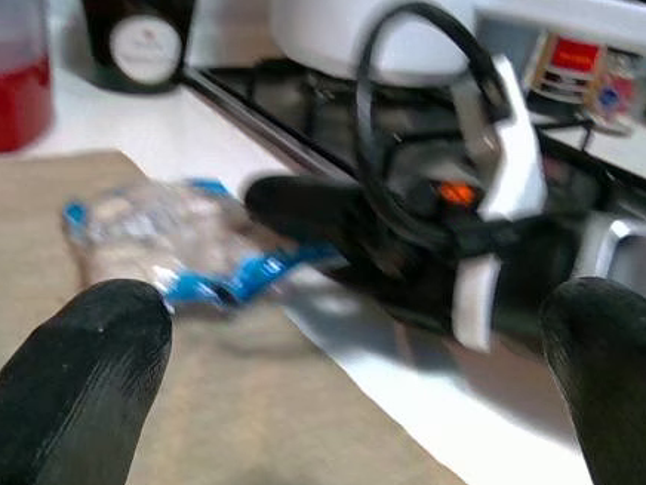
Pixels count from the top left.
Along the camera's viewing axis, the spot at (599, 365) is 3.3 inches out.
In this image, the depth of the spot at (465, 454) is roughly 8.5 inches.
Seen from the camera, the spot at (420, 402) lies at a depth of 9.2 inches.
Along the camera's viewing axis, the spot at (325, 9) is 19.4 inches out.
